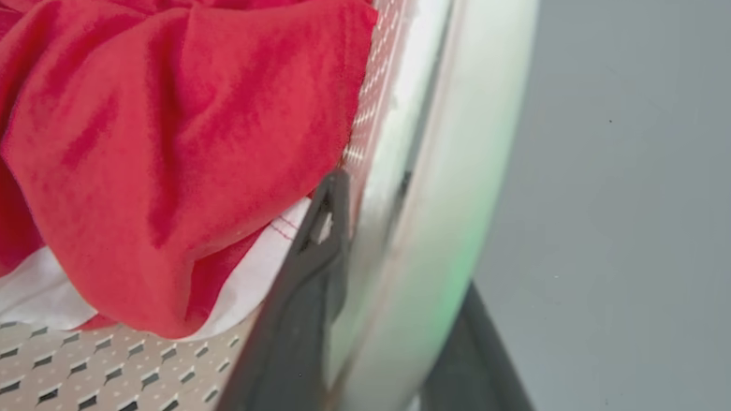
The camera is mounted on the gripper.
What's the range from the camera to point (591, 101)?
Around 390 mm.
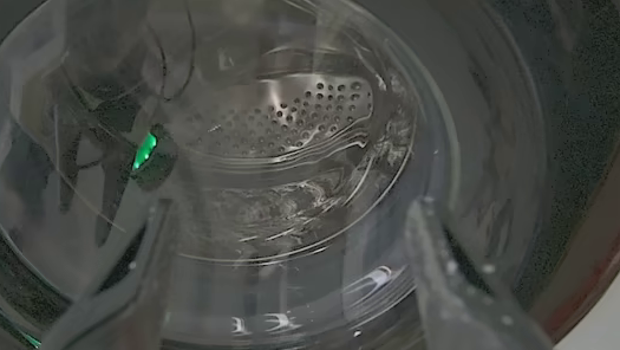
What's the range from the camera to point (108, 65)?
Around 349 mm.
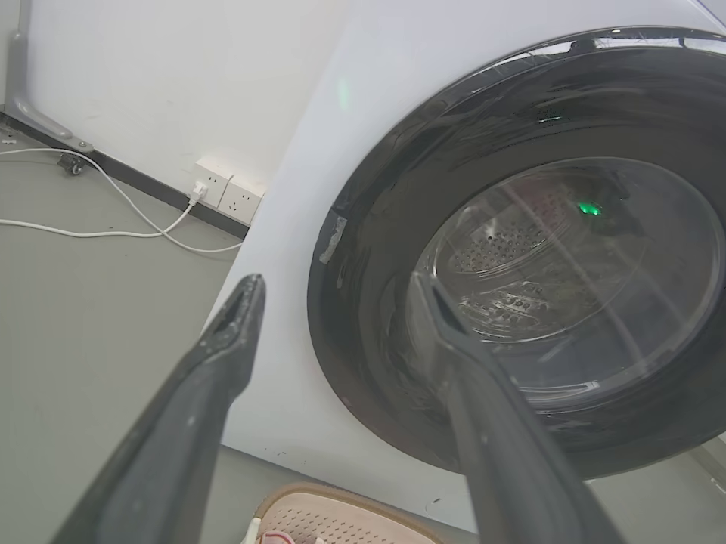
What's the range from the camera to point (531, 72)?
Around 247 mm.
